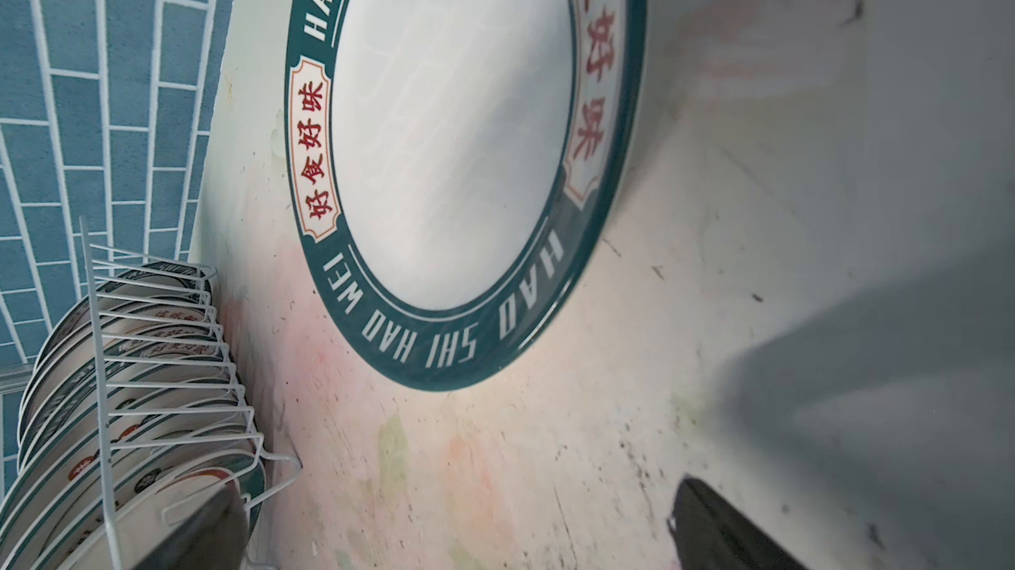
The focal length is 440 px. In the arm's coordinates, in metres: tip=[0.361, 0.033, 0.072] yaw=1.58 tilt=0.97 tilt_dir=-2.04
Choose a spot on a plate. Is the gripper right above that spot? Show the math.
Plate: at (467, 19)
Where the gripper would land: (604, 426)
Error right in the image ≈ -0.055 m
Error up in the image ≈ 0.127 m
Image right, in the arm's axes = (cos(yaw), sin(yaw)) = (cos(1.58), sin(1.58)) = (-0.009, 1.000)
Image up, in the arm's axes = (-sin(yaw), cos(yaw)) = (-1.000, -0.009)
Move = error right × image right + error up × image up = -0.055 × (-0.009, 1.000) + 0.127 × (-1.000, -0.009) = (-0.127, -0.056) m
New position = tip + move = (0.361, 0.033) + (-0.127, -0.056) = (0.234, -0.023) m
Length of the move = √((-0.127)² + (-0.056)²) = 0.139 m
Lined up (within 0.02 m)? 0.139 ≥ 0.02, so no
